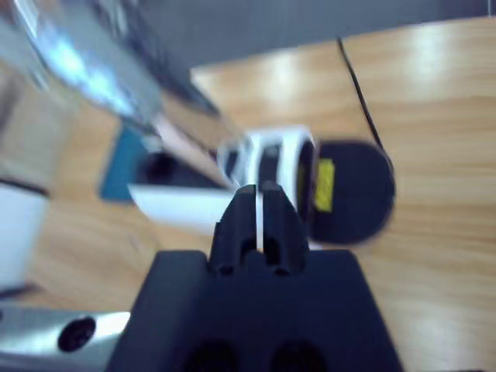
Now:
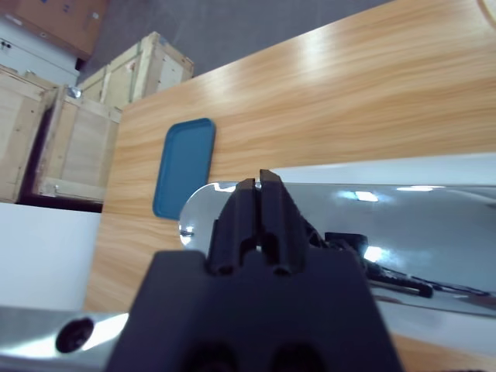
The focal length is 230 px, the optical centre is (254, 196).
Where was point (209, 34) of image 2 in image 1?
[188, 62]
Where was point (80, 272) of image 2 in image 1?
[23, 252]
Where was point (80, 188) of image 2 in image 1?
[37, 178]
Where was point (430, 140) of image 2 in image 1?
hidden
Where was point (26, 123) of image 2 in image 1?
out of view
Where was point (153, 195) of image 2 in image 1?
[104, 185]
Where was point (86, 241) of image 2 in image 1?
[34, 224]
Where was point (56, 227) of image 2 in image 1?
[8, 206]
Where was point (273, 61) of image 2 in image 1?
[213, 92]
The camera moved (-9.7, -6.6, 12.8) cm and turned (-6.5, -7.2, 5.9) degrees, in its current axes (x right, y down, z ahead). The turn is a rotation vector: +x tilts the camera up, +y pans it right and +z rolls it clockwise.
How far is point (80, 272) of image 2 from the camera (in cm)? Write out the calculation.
Match in image 1: (23, 252)
Lens distortion: too large to triangulate
Depth ≈ 67.8 cm
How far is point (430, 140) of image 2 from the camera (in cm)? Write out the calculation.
Match in image 1: hidden, so can't triangulate
Depth ≈ 27.6 cm
